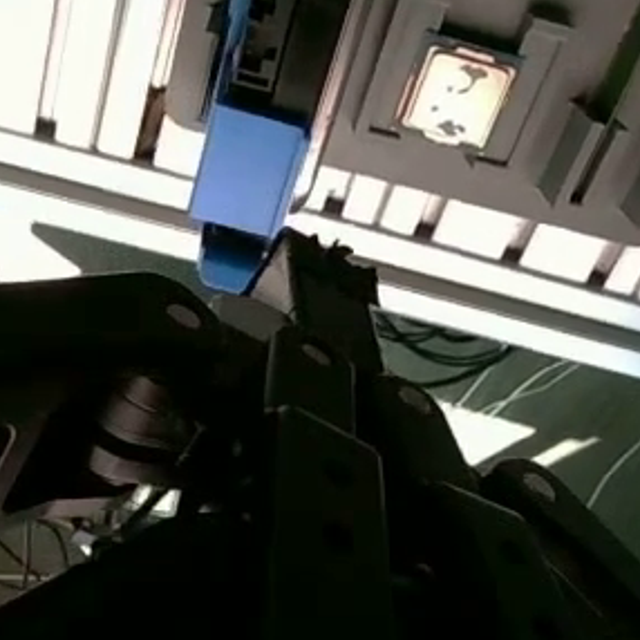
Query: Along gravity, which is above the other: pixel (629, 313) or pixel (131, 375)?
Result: pixel (131, 375)
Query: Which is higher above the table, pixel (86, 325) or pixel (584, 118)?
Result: pixel (86, 325)
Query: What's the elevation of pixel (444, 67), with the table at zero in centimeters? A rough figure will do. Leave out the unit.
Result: 2
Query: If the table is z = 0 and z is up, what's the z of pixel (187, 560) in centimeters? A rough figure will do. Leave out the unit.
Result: 28
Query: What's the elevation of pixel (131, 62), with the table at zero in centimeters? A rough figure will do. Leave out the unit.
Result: 0
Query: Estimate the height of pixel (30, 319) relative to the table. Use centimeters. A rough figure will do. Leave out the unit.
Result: 25
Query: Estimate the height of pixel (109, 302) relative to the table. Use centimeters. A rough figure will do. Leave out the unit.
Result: 24
